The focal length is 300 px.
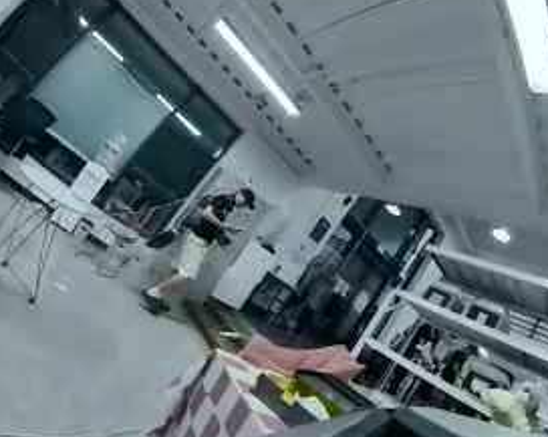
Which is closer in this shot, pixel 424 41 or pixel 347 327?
pixel 424 41

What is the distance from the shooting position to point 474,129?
216.2cm

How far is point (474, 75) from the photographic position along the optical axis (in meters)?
1.780

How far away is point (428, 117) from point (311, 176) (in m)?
2.921

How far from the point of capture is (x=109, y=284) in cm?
324.4

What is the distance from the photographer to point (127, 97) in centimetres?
441.4

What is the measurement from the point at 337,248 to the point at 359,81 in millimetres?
3862

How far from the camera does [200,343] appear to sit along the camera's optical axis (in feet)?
10.756

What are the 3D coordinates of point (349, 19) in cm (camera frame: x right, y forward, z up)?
(49.9, 224.9, 163.1)

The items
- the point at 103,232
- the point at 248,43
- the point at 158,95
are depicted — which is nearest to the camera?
the point at 248,43

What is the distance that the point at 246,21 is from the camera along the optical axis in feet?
10.585

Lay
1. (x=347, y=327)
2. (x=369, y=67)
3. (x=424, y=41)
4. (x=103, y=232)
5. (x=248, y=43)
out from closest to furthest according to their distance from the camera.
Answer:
(x=424, y=41) → (x=369, y=67) → (x=248, y=43) → (x=103, y=232) → (x=347, y=327)

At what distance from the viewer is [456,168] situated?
2.718 metres

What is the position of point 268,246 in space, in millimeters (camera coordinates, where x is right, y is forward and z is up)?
(-91, 5122, -458)

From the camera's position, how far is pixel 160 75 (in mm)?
4545

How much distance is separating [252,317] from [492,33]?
5.111 meters

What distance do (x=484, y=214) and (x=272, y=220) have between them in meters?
3.402

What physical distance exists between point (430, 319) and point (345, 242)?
400.7cm

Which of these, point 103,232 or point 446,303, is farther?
point 103,232

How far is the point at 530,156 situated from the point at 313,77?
86.66 inches

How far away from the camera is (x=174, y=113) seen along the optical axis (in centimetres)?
470.9

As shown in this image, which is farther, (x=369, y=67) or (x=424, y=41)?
(x=369, y=67)

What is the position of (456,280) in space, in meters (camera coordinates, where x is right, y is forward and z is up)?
(1.578, 2.298, -0.537)
